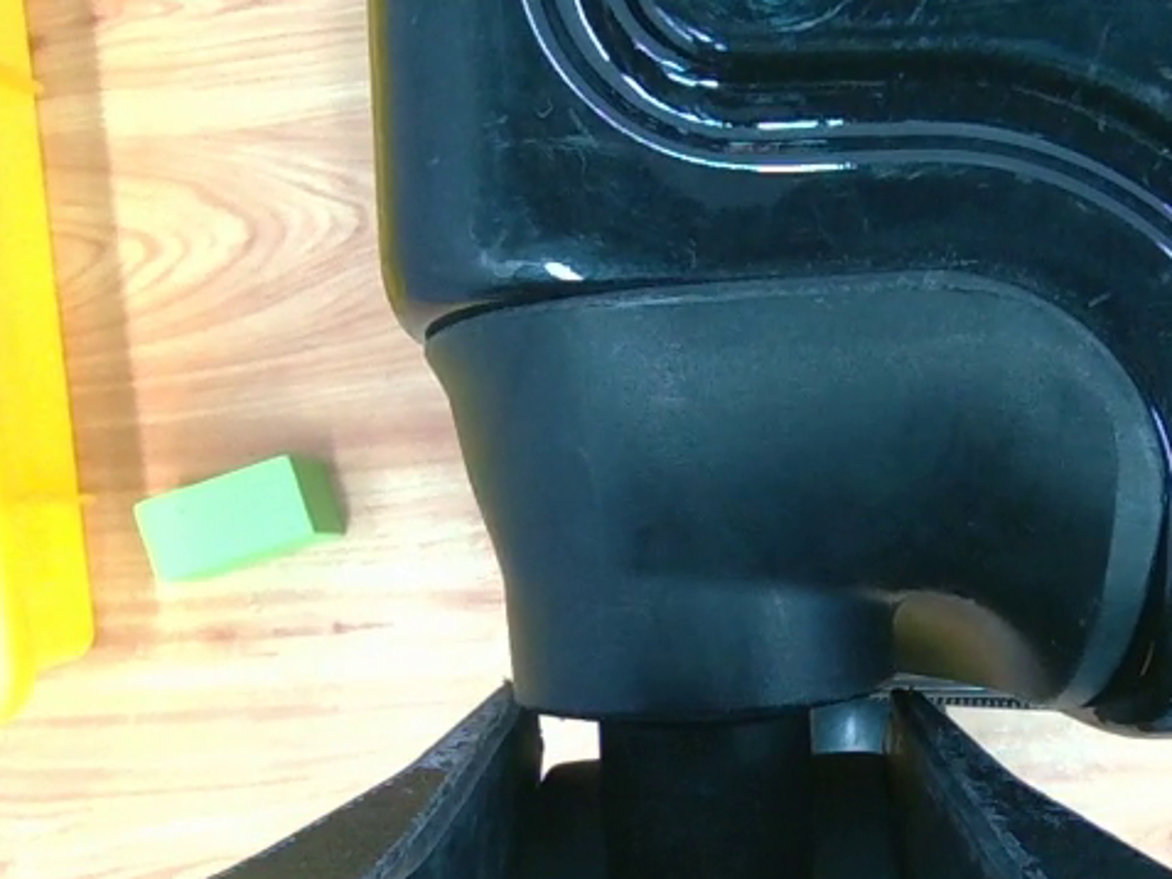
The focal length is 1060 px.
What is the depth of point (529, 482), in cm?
9.9
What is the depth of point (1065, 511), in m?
0.094
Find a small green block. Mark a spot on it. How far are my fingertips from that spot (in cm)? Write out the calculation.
Where the fingertips would meet: pixel (712, 713), depth ≈ 14.9 cm
Small green block: pixel (244, 516), depth ≈ 30.9 cm
Forward = object depth - fingertip depth = 30.9 - 14.9 = 16.0 cm
Right of the fingertips ≈ -13.8 cm
Down from the fingertips ≈ -3.8 cm
Distance = √(forward² + right² + down²) = √(16.0² + (-13.8)² + (-3.8)²) = 21.5 cm
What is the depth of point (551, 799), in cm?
12.3
